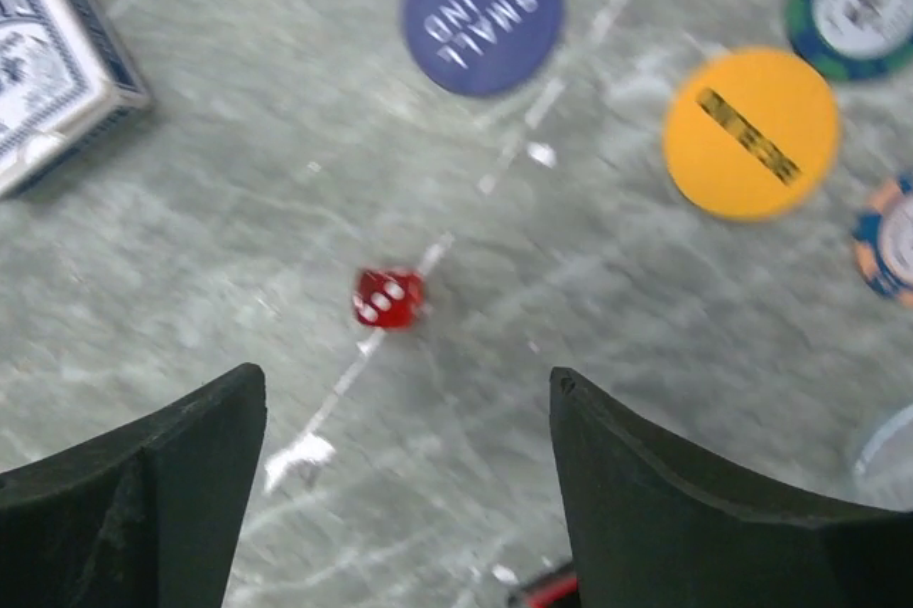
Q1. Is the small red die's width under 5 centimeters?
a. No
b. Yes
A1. b. Yes

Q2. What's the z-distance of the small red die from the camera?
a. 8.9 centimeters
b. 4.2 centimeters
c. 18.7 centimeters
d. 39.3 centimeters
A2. c. 18.7 centimeters

